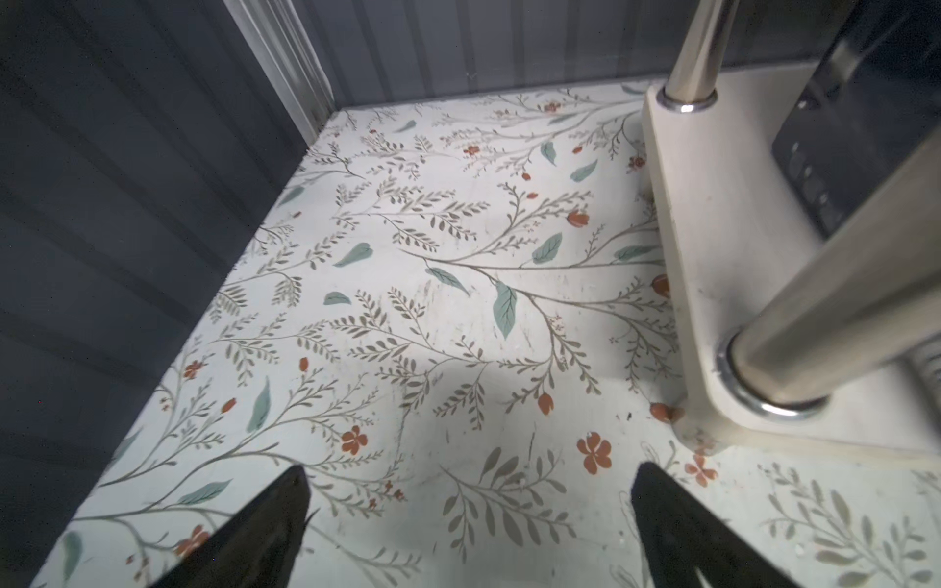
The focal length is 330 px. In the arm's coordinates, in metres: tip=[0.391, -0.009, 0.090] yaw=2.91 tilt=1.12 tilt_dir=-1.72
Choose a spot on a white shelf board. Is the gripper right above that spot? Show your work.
White shelf board: pixel (740, 235)
Where the gripper would land: (497, 510)
Offset right in the picture ≈ 0.111 m
Offset up in the picture ≈ 0.083 m
Picture right, in the arm's axes = (cos(yaw), sin(yaw)) = (cos(2.91), sin(2.91)) = (-0.973, 0.230)
Picture up, in the arm's axes = (-sin(yaw), cos(yaw)) = (-0.230, -0.973)
Move = offset right × picture right + offset up × picture up = 0.111 × (-0.973, 0.230) + 0.083 × (-0.230, -0.973) = (-0.127, -0.055) m
New position = tip + move = (0.391, -0.009) + (-0.127, -0.055) = (0.264, -0.064) m
Distance to move = √((-0.127)² + (-0.055)²) = 0.138 m
Lined up (within 0.02 m)? 0.138 ≥ 0.02, so no
